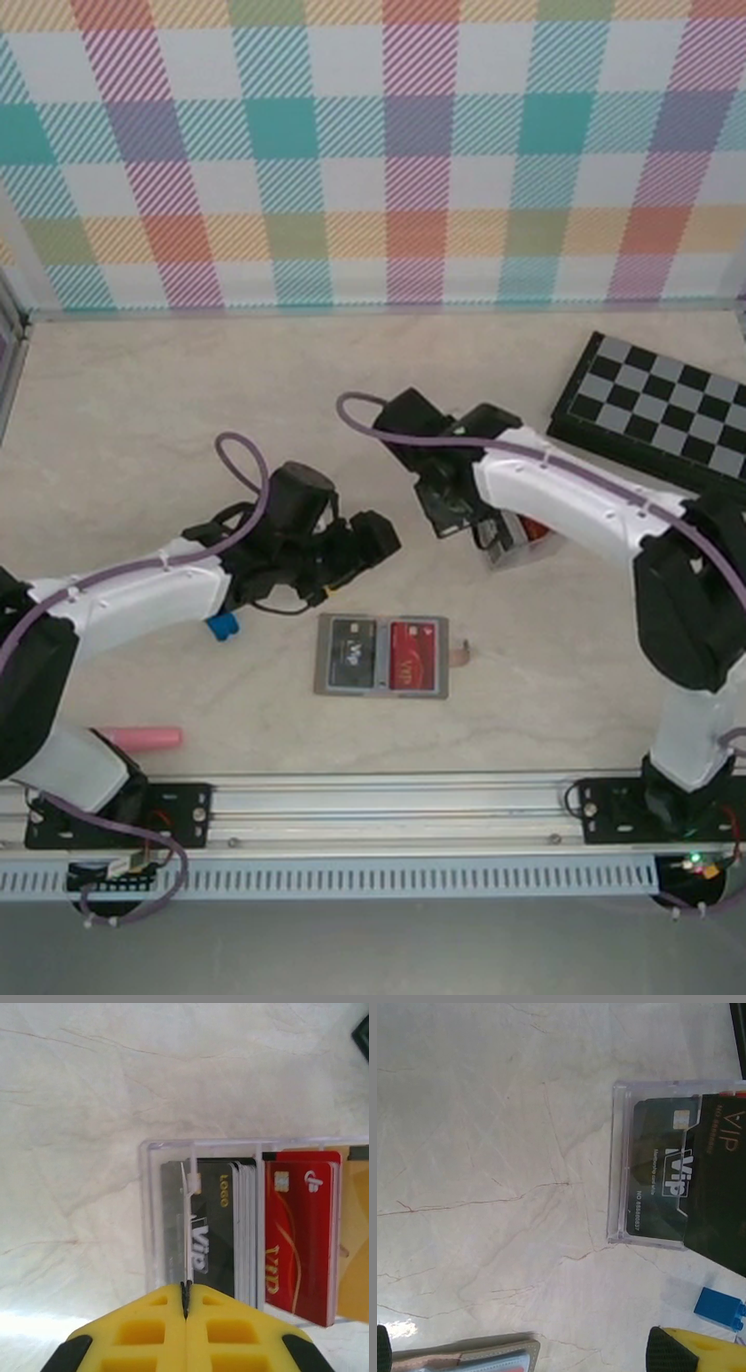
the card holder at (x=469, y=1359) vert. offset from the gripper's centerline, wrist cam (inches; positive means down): +2.6
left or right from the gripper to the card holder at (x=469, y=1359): left
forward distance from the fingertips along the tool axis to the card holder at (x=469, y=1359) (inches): 2.1
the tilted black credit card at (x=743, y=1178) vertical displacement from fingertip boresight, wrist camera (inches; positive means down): -0.3
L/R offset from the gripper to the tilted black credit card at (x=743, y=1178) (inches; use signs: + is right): +4.8
